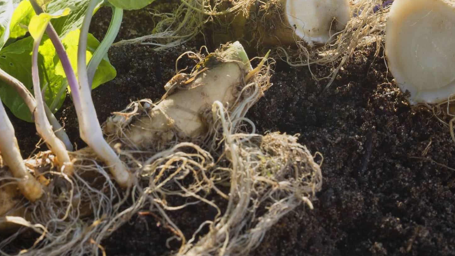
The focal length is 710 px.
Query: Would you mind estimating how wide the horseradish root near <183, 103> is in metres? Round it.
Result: 0.04
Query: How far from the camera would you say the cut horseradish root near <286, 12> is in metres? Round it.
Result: 0.42
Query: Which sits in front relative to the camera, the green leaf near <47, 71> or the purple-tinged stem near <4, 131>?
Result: purple-tinged stem
